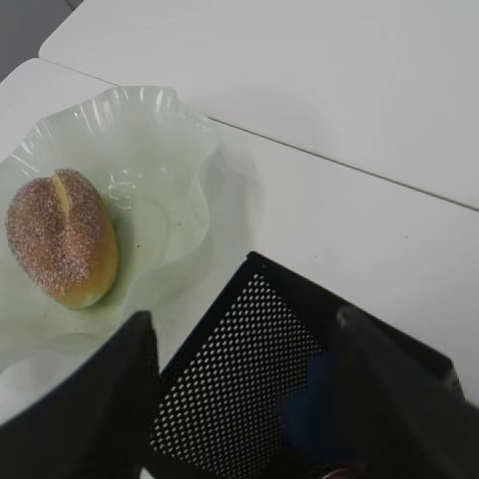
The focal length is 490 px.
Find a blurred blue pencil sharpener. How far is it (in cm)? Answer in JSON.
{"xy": [318, 400], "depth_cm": 20.8}
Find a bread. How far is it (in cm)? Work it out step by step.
Position in the image: (62, 237)
Edges: (31, 180), (100, 299)
Size in the image = √((100 − 31)² + (299 − 180)²) = 138 px
Physical size ≈ 9.4 cm
Depth = focal length × physical size / size in the image = 490 × 9.4 / 138 = 33.4 cm
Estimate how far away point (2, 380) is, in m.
0.334
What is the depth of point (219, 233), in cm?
32.7
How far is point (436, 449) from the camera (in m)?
0.065
